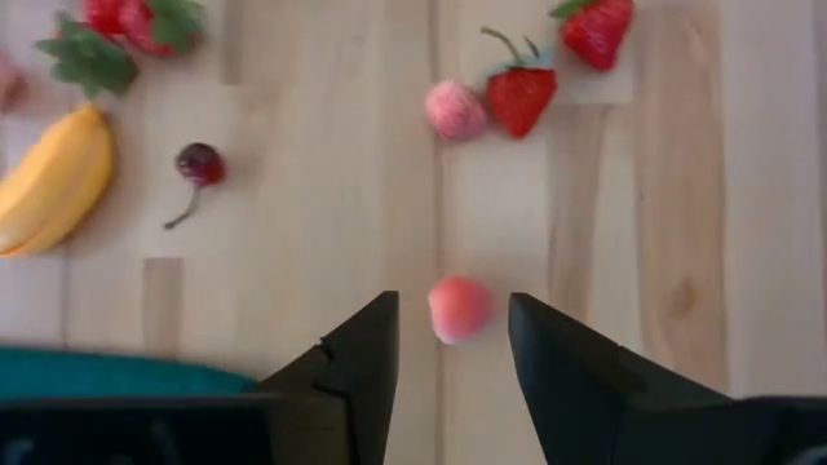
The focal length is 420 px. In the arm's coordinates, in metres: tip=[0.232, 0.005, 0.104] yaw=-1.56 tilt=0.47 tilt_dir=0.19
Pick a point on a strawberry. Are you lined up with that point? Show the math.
Strawberry: pixel (521, 89)
Going straight down, the gripper lands at: (456, 299)
Gap right in the picture ≈ 0.032 m
Gap up in the picture ≈ 0.097 m
Picture right, in the arm's axes = (cos(yaw), sin(yaw)) = (cos(-1.56), sin(-1.56)) = (0.011, -1.000)
Picture up, in the arm's axes = (-sin(yaw), cos(yaw)) = (1.000, 0.011)
Move = gap right × picture right + gap up × picture up = 0.032 × (0.011, -1.000) + 0.097 × (1.000, 0.011) = (0.097, -0.031) m
New position = tip + move = (0.232, 0.005) + (0.097, -0.031) = (0.329, -0.026) m
Length of the move = √(0.097² + (-0.031)²) = 0.102 m
Lined up (within 0.02 m)? 0.102 ≥ 0.02, so no
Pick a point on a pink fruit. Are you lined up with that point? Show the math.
Pink fruit: pixel (460, 296)
Going straight down, the gripper lands at: (456, 299)
Gap right in the picture ≈ 0.002 m
Gap up in the picture ≈ 0.001 m
Picture right, in the arm's axes = (cos(yaw), sin(yaw)) = (cos(-1.56), sin(-1.56)) = (0.011, -1.000)
Picture up, in the arm's axes = (-sin(yaw), cos(yaw)) = (1.000, 0.011)
Move = gap right × picture right + gap up × picture up = 0.002 × (0.011, -1.000) + 0.001 × (1.000, 0.011) = (0.001, -0.002) m
New position = tip + move = (0.232, 0.005) + (0.001, -0.002) = (0.233, 0.003) m
Length of the move = √(0.001² + (-0.002)²) = 0.002 m
Lined up (within 0.02 m)? 0.002 < 0.02, so yes
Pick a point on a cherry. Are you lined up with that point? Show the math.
Cherry: pixel (199, 162)
Going straight down, the gripper lands at: (456, 299)
Gap right in the picture ≈ -0.127 m
Gap up in the picture ≈ 0.068 m
Picture right, in the arm's axes = (cos(yaw), sin(yaw)) = (cos(-1.56), sin(-1.56)) = (0.011, -1.000)
Picture up, in the arm's axes = (-sin(yaw), cos(yaw)) = (1.000, 0.011)
Move = gap right × picture right + gap up × picture up = -0.127 × (0.011, -1.000) + 0.068 × (1.000, 0.011) = (0.067, 0.128) m
New position = tip + move = (0.232, 0.005) + (0.067, 0.128) = (0.299, 0.133) m
Length of the move = √(0.067² + 0.128²) = 0.144 m
Lined up (within 0.02 m)? 0.144 ≥ 0.02, so no
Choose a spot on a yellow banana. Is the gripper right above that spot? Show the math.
Yellow banana: pixel (53, 187)
Going straight down, the gripper lands at: (456, 299)
Gap right in the picture ≈ -0.195 m
Gap up in the picture ≈ 0.054 m
Picture right, in the arm's axes = (cos(yaw), sin(yaw)) = (cos(-1.56), sin(-1.56)) = (0.011, -1.000)
Picture up, in the arm's axes = (-sin(yaw), cos(yaw)) = (1.000, 0.011)
Move = gap right × picture right + gap up × picture up = -0.195 × (0.011, -1.000) + 0.054 × (1.000, 0.011) = (0.052, 0.196) m
New position = tip + move = (0.232, 0.005) + (0.052, 0.196) = (0.284, 0.201) m
Length of the move = √(0.052² + 0.196²) = 0.203 m
Lined up (within 0.02 m)? 0.203 ≥ 0.02, so no
